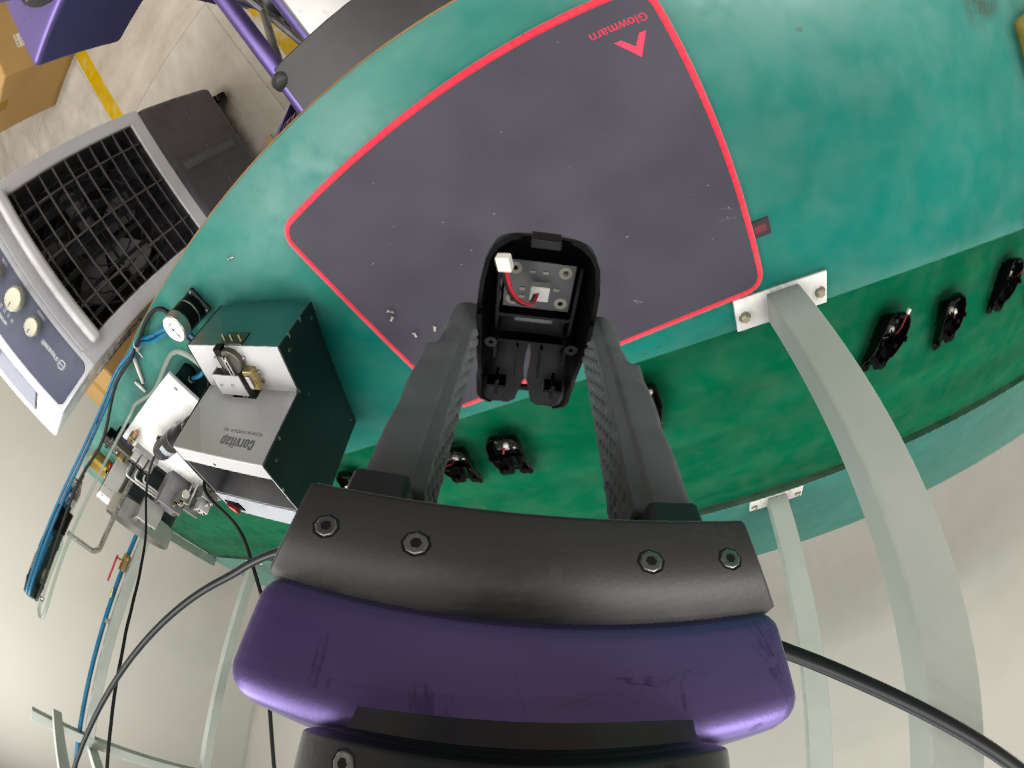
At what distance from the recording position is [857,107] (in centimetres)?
16.3

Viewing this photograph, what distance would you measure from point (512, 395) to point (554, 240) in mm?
94

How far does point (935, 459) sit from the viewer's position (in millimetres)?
471

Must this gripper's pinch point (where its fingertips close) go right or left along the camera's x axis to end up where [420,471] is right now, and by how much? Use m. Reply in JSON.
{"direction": "left", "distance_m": 0.028}

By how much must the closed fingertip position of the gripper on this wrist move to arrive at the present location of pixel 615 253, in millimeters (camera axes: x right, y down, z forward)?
(70, -75, 119)

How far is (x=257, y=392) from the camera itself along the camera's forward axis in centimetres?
33.2

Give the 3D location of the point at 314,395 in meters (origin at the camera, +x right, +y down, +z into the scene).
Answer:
(-0.191, 0.011, 0.353)

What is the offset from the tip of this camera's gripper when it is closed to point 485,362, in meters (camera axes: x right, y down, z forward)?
(-0.021, 0.014, 0.020)

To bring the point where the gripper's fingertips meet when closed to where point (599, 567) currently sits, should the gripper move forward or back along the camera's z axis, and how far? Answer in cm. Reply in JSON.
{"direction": "back", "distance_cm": 11.1}

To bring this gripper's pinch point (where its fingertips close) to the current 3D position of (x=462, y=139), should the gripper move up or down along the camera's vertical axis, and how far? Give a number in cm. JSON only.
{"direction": "up", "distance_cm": 14.0}

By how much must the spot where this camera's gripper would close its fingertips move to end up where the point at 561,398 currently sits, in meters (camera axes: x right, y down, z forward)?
(0.016, 0.031, 0.032)

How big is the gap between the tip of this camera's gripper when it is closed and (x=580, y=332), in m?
0.02

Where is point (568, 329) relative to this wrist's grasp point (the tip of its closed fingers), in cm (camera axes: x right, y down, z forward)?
(1.5, 0.1, -0.4)

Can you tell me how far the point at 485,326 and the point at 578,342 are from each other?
0.131ft

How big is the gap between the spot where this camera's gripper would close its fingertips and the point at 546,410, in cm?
28.2

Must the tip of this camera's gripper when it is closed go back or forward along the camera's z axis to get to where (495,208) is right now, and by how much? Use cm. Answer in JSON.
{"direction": "forward", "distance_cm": 10.1}

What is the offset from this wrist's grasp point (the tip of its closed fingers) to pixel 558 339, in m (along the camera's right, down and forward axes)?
(0.012, 0.004, 0.010)

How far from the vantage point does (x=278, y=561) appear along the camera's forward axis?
4.9cm

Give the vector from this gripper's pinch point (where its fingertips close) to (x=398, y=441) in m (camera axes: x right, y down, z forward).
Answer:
(-0.035, 0.037, -0.078)

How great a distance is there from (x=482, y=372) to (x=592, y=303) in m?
0.07
